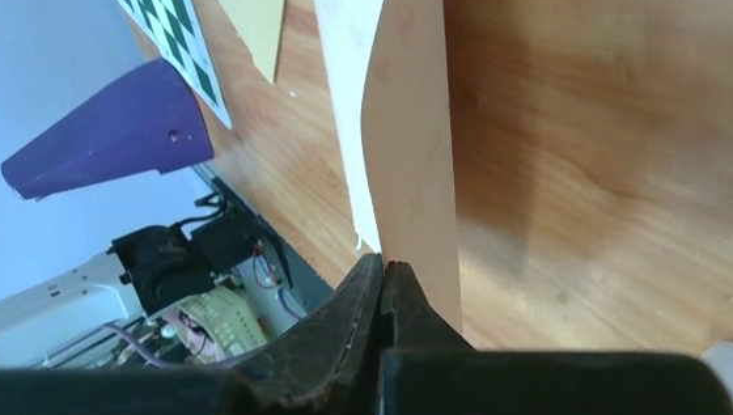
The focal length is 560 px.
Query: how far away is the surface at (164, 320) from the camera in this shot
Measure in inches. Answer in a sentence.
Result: It's 39.1 inches away.
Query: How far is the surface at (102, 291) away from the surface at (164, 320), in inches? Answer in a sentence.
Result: I get 16.6 inches.
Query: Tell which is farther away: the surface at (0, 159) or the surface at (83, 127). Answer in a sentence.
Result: The surface at (0, 159) is the farther one.
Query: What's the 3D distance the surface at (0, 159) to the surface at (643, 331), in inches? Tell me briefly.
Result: roughly 34.1 inches
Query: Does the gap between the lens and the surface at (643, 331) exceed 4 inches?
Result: yes
